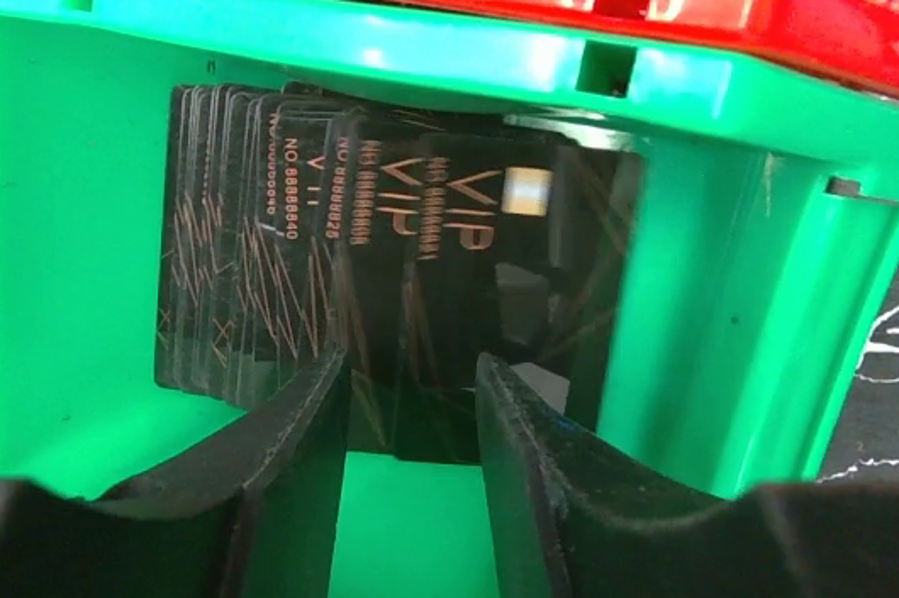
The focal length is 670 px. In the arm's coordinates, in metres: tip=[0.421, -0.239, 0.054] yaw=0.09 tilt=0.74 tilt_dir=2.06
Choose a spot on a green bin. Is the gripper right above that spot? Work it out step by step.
Green bin: at (27, 214)
Going straight down, the gripper lands at: (434, 347)
Offset right in the image: about -0.075 m
Offset up in the image: about 0.035 m
Image right, in the arm's axes = (cos(yaw), sin(yaw)) = (cos(0.09), sin(0.09)) = (0.996, 0.090)
Image up, in the arm's axes = (-sin(yaw), cos(yaw)) = (-0.090, 0.996)
Move = offset right * image right + offset up * image up = -0.075 * (0.996, 0.090) + 0.035 * (-0.090, 0.996) = (-0.078, 0.028) m
New position = tip + move = (0.421, -0.239) + (-0.078, 0.028) = (0.343, -0.211) m
Distance to move = sqrt((-0.078)^2 + 0.028^2) = 0.083 m
Lined up (within 0.02 m)? 0.083 >= 0.02, so no
